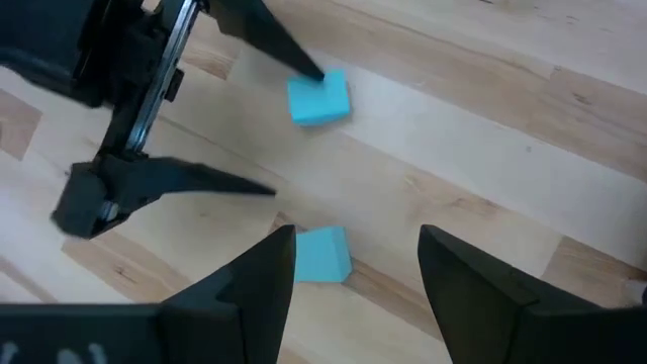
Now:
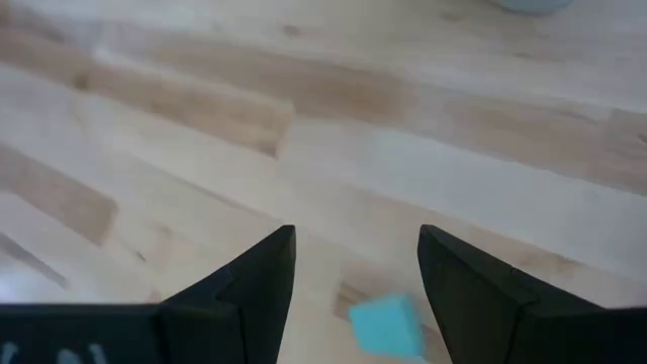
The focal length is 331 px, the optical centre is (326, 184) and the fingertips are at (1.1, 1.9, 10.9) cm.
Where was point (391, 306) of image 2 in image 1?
[324, 239]
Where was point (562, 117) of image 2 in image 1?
[509, 69]
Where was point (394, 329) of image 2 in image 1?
[324, 256]
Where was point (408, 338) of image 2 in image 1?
[338, 269]
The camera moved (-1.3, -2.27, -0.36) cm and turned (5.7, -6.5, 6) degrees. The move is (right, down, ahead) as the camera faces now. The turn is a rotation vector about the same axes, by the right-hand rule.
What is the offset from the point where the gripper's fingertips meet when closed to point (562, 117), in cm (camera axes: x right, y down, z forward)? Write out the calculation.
Same point in image 1: (509, 69)
Lens distortion: small
Without the rotation = (509, 69) rotated by (-5.7, 6.5, -6) degrees = (542, 77)
Parallax in y = 77 - 117 = -40 px
Pixels from centre = 77 - 184 = -107 px
Depth = (focal length * move down - pixels from centre * move ahead) / parallax = (331 * (-2.27) - (-107) * (-0.36)) / (-40) = (-751.37 - 38.52) / (-40) = -789.89 / (-40) = 19.7 cm
Right of the camera ~ 14.2 cm
Down from the camera ~ -4.1 cm
From the fingertips = (right, down, depth) - fingertips = (14.2, -4.1, 19.7) - (1.1, 1.9, 10.9) = (13.1, -6.0, 8.8) cm
If I closed now, would that point be between the fingertips? no
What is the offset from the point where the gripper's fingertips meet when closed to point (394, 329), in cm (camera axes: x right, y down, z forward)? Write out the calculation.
Same point in image 1: (324, 256)
Lens distortion: small
Without the rotation = (324, 256) rotated by (-5.7, 6.5, -6) degrees = (372, 290)
Parallax in y = 290 - 329 = -39 px
Pixels from centre = 290 - 184 = 106 px
Depth = (focal length * move down - pixels from centre * move ahead) / parallax = (331 * (-2.27) - 106 * (-0.36)) / (-39) = (-751.37 - (-38.16)) / (-39) = -713.21 / (-39) = 18.3 cm
Right of the camera = (x - centre x) * depth / focal length = (394 - 326) * 18.3 / 331 = 3.8 cm
Down from the camera = (y - centre y) * depth / focal length = (329 - 184) * 18.3 / 331 = 8.0 cm
From the fingertips = (right, down, depth) - fingertips = (3.8, 8.0, 18.3) - (1.1, 1.9, 10.9) = (2.7, 6.1, 7.4) cm
If I closed now, would that point be between the fingertips? no
